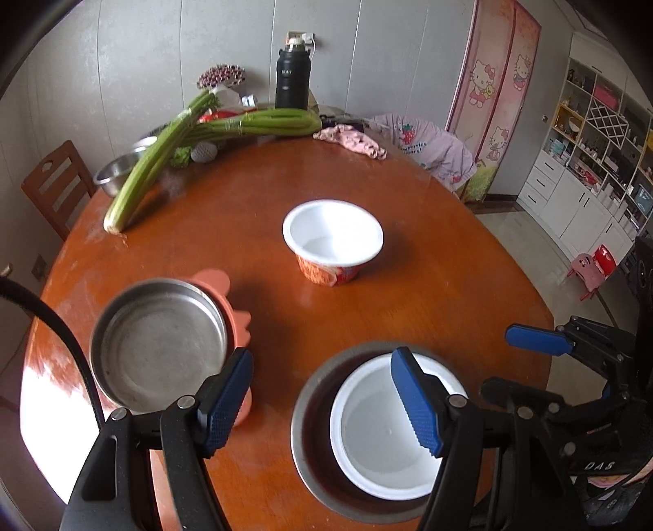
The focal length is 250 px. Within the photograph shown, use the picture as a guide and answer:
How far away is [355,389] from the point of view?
166mm

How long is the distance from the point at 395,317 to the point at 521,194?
3194 millimetres

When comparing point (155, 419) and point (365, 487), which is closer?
point (155, 419)

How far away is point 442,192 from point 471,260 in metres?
0.21

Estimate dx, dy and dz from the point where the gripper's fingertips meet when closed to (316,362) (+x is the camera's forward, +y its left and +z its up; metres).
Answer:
(0.099, 0.007, -0.039)

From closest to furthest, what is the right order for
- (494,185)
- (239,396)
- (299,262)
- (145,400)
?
(239,396)
(145,400)
(299,262)
(494,185)

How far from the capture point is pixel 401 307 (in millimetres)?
278

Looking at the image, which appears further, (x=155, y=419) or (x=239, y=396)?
(x=239, y=396)

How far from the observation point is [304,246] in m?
0.31

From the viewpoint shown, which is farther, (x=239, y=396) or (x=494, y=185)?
(x=494, y=185)

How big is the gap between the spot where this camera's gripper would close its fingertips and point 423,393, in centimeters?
6.3

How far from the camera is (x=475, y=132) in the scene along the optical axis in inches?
54.28

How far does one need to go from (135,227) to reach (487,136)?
224.0 centimetres

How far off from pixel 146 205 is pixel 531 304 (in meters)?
0.70

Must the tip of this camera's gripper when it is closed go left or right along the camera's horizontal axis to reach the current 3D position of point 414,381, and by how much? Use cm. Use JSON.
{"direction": "right", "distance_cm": 3.6}

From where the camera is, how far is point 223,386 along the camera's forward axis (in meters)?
0.09

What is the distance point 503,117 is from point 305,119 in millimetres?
1907

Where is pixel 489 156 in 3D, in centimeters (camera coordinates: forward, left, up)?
(159.1, -141.5, 109.9)

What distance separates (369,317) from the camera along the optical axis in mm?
266

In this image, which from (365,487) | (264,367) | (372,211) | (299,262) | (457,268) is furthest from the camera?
(372,211)

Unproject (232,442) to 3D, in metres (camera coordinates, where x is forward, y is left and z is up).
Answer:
(0.173, 0.078, -0.134)

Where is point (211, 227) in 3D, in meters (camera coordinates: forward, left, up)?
(0.337, 0.166, 0.084)

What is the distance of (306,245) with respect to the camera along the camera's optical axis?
0.31 meters

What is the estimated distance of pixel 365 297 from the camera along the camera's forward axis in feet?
0.93

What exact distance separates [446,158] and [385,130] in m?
0.36

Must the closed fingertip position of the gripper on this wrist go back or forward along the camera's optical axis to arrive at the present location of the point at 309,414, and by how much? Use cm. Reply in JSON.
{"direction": "forward", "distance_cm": 2.8}

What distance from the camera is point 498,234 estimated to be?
179.1 cm
